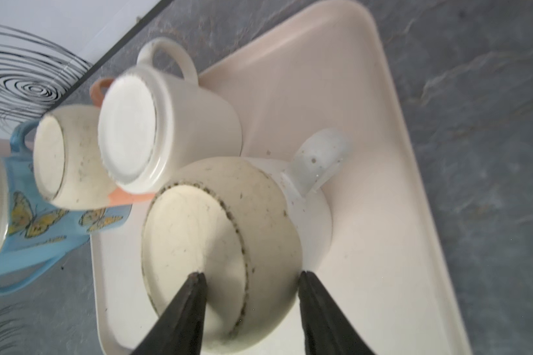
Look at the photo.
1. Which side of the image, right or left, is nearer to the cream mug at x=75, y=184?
left
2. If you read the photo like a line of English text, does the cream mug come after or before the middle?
before
